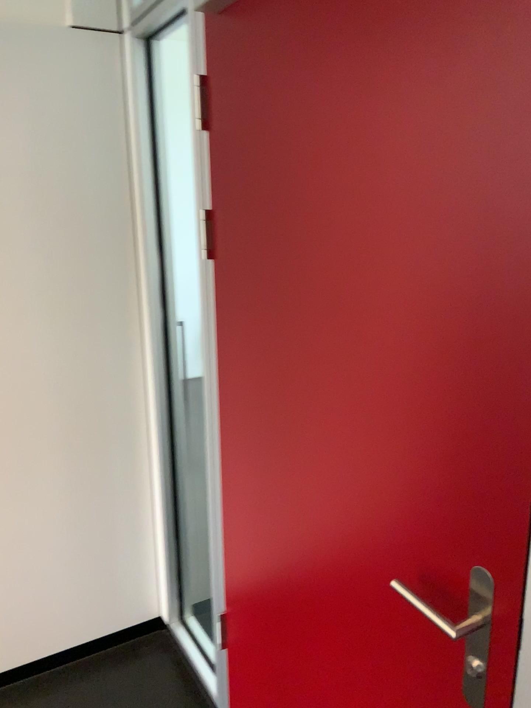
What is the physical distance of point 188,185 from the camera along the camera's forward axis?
1.85 meters

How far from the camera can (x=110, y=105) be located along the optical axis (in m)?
1.85

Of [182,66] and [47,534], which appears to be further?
[47,534]

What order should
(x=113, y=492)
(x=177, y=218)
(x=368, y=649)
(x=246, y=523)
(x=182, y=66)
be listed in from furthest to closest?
(x=113, y=492)
(x=177, y=218)
(x=182, y=66)
(x=246, y=523)
(x=368, y=649)

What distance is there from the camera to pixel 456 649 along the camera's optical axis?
35.8 inches

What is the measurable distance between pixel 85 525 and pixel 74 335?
69cm

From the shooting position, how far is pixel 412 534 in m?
0.94

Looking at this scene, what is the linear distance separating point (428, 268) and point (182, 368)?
4.36 ft

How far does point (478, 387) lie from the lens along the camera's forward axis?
2.56ft

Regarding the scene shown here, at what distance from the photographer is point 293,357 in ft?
3.89

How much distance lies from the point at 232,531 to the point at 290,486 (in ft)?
1.33

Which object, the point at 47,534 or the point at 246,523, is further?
the point at 47,534

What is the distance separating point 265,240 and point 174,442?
1093mm

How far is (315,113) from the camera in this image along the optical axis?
1.04 meters

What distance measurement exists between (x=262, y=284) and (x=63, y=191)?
0.91m

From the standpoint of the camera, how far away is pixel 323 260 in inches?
41.5

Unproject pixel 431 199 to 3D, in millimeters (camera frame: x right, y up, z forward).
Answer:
(232, 204, 819)

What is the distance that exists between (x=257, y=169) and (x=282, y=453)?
617 millimetres

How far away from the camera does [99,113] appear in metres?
1.84

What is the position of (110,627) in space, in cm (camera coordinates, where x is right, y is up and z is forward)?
(-58, -106, 221)

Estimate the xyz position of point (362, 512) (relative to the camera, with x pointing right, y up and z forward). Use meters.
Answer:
(0.17, -0.29, 1.05)

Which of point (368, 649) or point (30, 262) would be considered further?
point (30, 262)

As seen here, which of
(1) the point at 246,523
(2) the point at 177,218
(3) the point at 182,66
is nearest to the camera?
(1) the point at 246,523
